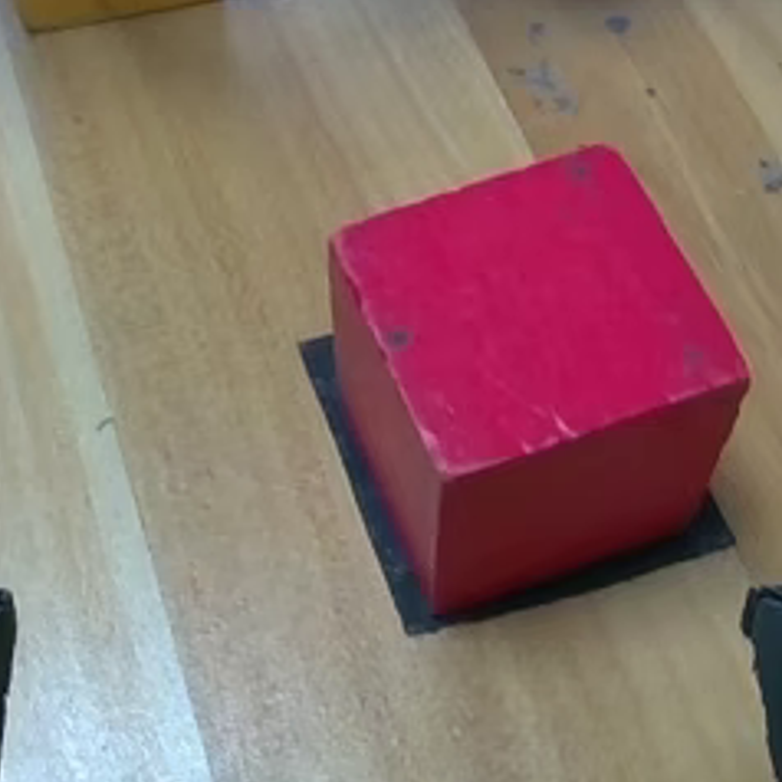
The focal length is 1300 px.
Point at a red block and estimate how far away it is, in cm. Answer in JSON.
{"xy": [543, 359], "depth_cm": 15.9}
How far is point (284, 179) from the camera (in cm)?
22.2
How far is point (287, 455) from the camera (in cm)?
19.8
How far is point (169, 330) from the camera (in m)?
0.210
